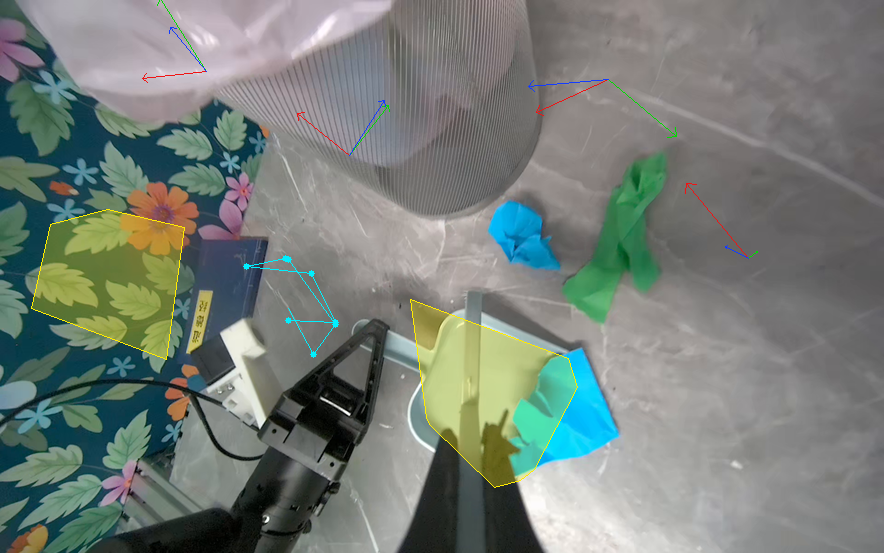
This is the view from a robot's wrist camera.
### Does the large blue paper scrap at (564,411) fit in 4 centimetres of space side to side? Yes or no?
No.

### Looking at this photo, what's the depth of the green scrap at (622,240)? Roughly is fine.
Roughly 25 centimetres.

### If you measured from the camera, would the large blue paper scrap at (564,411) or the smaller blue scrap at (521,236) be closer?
The large blue paper scrap.

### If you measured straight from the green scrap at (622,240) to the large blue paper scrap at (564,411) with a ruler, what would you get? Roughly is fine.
Roughly 14 centimetres.

